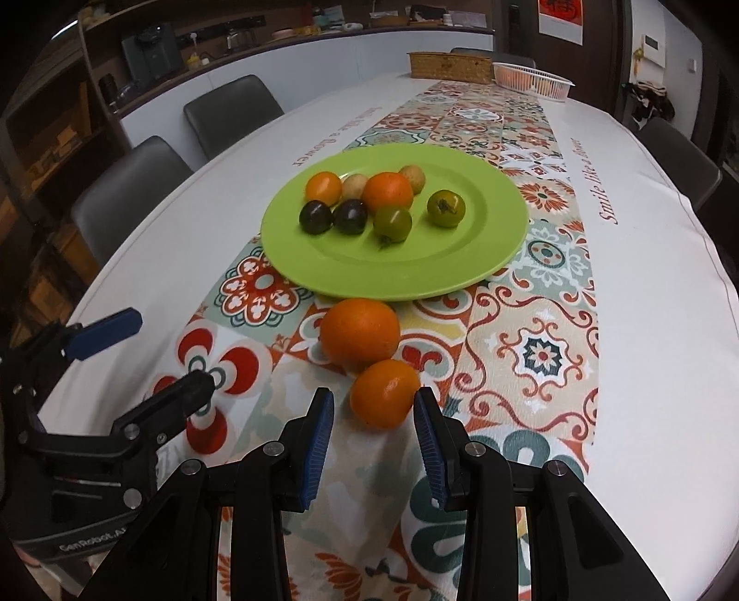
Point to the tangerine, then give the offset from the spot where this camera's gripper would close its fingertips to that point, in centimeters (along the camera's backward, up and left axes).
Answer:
[384, 393], offset (1.1, 0.4, -0.3)

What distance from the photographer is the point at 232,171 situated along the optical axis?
14.11 inches

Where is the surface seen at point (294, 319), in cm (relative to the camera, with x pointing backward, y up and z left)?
(-18.0, -0.1, 5.1)

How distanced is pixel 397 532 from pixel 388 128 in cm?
46.2

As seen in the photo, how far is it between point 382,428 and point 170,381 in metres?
0.159

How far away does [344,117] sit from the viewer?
0.427 meters

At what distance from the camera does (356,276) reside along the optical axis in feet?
0.568

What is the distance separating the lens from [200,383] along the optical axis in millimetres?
103

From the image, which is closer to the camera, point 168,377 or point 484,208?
point 168,377

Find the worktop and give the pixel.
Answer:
[647, 323]

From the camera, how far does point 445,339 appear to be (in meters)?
0.160

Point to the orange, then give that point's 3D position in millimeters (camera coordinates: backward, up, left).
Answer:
[360, 333], at (-129, -7, 6)

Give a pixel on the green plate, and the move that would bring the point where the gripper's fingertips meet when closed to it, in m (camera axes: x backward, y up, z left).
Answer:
[407,273], offset (-0.042, 0.064, -0.019)

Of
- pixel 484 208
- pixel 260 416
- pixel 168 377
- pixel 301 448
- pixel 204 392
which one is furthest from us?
pixel 484 208

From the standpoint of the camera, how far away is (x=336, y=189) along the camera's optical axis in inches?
8.86

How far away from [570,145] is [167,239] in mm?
601

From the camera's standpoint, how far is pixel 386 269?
178mm

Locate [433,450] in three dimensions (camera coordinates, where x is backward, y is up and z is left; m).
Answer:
(-0.081, -0.041, -0.018)

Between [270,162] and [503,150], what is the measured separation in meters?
0.319

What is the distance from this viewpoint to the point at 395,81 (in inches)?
25.33

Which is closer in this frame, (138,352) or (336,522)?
(336,522)
